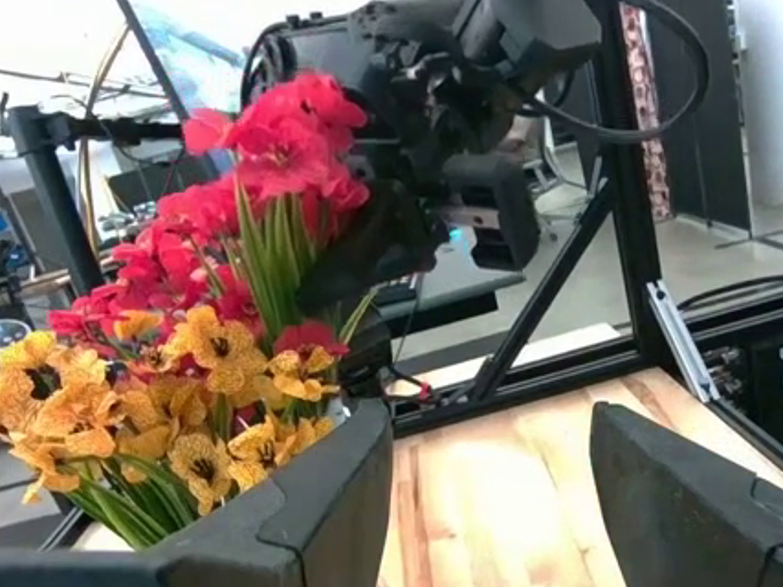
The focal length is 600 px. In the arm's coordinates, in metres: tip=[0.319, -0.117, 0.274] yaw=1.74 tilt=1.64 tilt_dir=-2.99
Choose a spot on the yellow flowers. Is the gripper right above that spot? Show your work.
Yellow flowers: at (123, 409)
Spot straight below the gripper: below the picture
Gap right in the picture ≈ -0.140 m
Gap up in the picture ≈ 0.111 m
Picture right, in the arm's axes = (cos(yaw), sin(yaw)) = (cos(1.74), sin(1.74)) = (-0.168, 0.986)
Picture up, in the arm's axes = (-sin(yaw), cos(yaw)) = (-0.986, -0.168)
Move = gap right × picture right + gap up × picture up = -0.140 × (-0.168, 0.986) + 0.111 × (-0.986, -0.168) = (-0.086, -0.157) m
Goal = tip + move = (0.319, -0.117) + (-0.086, -0.157) = (0.233, -0.274) m
Length of the move = √((-0.086)² + (-0.157)²) = 0.179 m
Lined up (within 0.02 m)? 0.179 ≥ 0.02, so no
